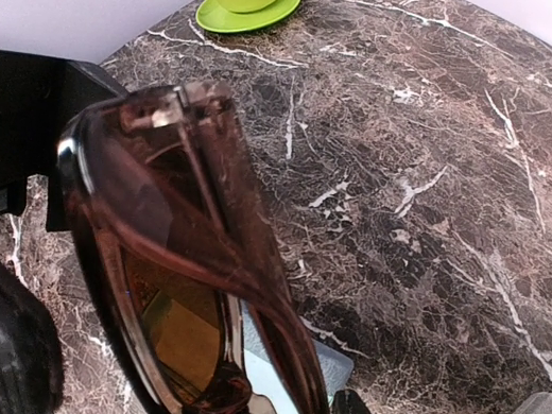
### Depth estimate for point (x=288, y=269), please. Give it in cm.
Approximately 28.1 cm

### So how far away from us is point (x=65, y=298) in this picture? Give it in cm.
Approximately 30.2 cm

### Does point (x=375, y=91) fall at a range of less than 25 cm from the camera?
No

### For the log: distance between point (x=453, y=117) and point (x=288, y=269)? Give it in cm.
Approximately 22.1 cm

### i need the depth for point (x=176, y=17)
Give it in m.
Approximately 0.510 m

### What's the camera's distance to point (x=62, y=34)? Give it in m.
Approximately 0.451 m

